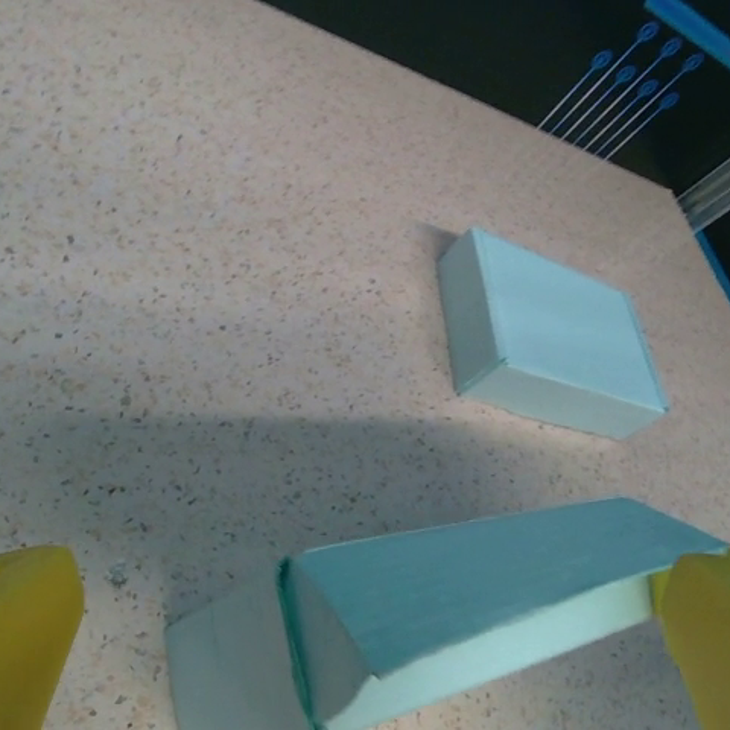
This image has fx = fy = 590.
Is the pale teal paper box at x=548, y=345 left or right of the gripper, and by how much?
0.106 m right

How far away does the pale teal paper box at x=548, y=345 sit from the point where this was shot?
roughly 0.359 m

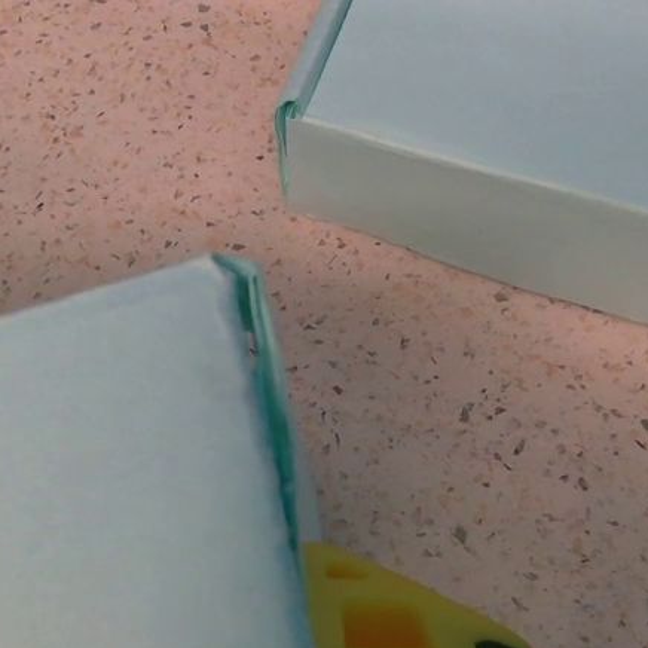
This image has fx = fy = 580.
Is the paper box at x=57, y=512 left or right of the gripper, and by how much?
0.027 m left

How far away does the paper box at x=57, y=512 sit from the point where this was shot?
roughly 0.069 m

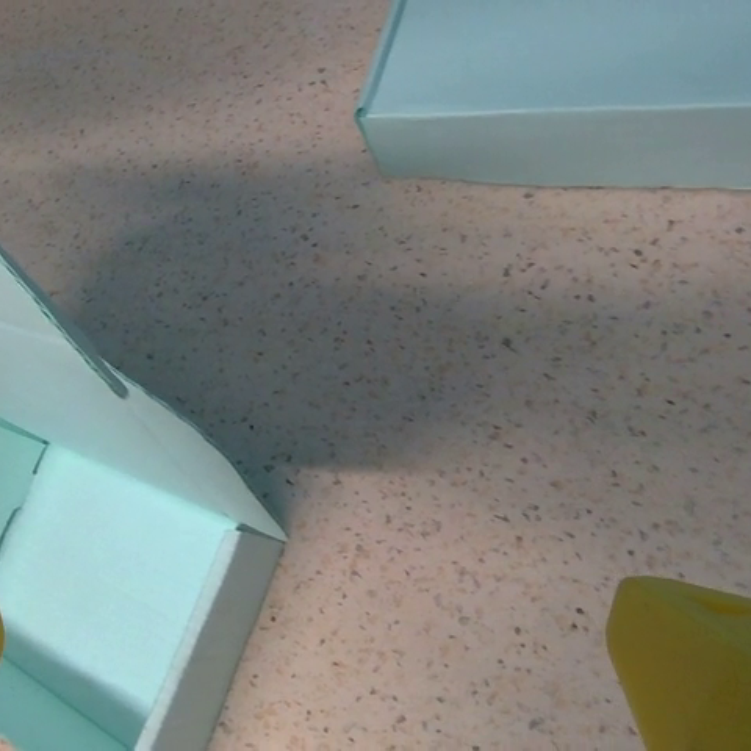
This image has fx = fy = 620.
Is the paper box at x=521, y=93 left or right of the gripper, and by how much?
0.083 m right

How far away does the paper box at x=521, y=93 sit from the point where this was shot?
roughly 0.228 m

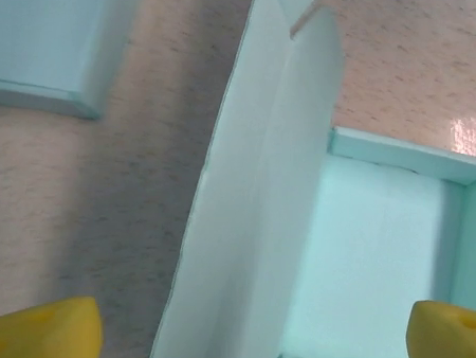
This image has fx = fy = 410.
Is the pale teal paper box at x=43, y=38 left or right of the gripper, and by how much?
0.151 m left

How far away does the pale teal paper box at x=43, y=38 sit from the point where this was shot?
roughly 0.292 m

